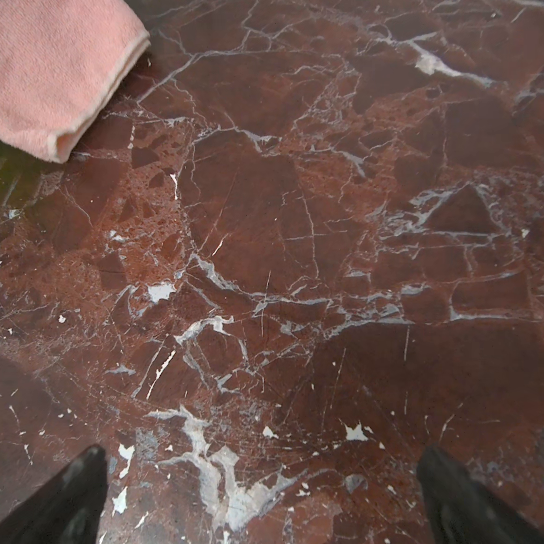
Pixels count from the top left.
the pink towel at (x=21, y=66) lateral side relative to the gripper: left
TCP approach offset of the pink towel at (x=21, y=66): 266 millimeters
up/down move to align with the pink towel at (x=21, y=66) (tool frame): 121 millimeters up
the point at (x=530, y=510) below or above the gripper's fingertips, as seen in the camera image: below
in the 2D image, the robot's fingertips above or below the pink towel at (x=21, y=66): below
